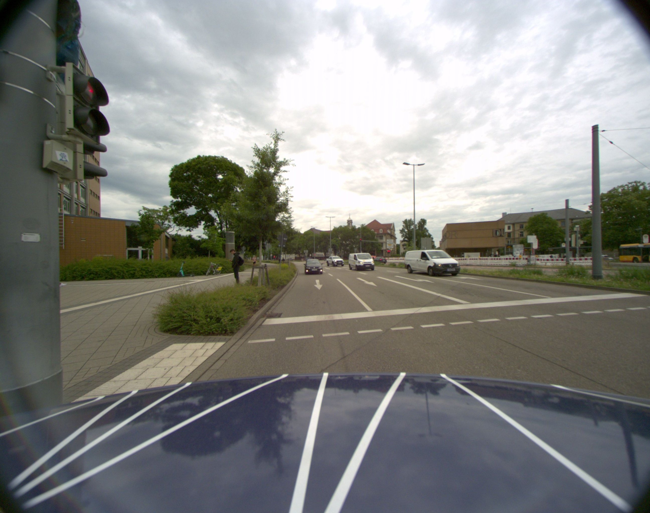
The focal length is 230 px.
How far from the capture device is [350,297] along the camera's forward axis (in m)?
9.03

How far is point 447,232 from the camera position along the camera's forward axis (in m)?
43.6

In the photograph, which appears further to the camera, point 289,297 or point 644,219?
point 644,219

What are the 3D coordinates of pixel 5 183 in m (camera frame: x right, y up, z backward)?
(-2.37, 0.56, -1.69)

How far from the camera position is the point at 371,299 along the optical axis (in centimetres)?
836

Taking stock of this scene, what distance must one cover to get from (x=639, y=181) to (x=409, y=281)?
306 ft

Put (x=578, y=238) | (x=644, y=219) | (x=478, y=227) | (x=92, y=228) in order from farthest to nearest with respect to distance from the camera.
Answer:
(x=644, y=219)
(x=478, y=227)
(x=578, y=238)
(x=92, y=228)

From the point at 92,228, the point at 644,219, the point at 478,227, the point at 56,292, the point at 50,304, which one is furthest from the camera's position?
the point at 644,219

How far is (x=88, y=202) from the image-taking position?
41.3m

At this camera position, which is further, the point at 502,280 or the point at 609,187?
the point at 609,187

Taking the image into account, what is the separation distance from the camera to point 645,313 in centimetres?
550

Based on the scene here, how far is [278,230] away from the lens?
32.4ft

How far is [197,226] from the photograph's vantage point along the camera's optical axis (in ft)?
131

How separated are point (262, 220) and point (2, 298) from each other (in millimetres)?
7709

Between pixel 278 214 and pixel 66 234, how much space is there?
22.1m

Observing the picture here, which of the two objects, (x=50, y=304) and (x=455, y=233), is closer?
(x=50, y=304)

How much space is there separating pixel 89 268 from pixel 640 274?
2896 cm

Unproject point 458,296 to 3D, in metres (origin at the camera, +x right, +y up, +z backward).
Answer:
(4.84, -1.38, -8.34)

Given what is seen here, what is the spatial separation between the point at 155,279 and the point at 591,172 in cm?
2583

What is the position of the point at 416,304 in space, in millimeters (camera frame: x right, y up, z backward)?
(2874, -1458, -7300)

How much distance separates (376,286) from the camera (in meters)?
11.9

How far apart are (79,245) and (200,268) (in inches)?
438

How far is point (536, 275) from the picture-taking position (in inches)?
467
